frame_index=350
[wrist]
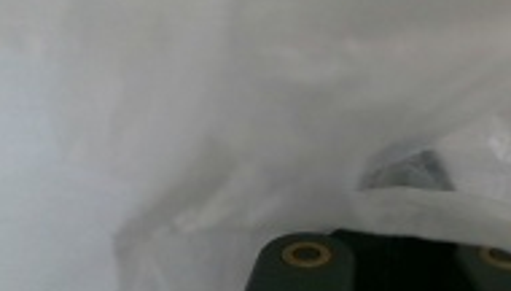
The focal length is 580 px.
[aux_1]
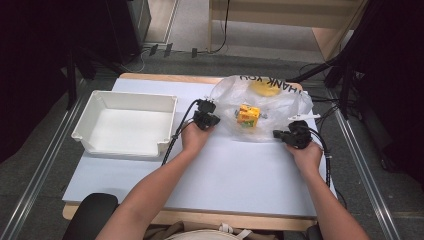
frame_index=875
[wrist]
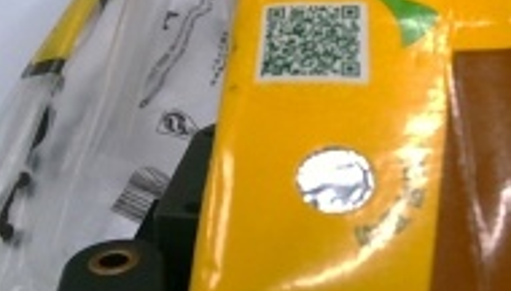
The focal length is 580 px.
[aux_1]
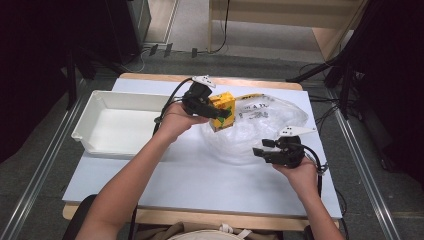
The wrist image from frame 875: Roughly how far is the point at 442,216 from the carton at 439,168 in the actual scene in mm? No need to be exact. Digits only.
6

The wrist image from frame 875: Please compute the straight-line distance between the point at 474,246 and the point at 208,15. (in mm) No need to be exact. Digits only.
269

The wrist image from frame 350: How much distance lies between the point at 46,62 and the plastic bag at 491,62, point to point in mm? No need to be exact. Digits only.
83

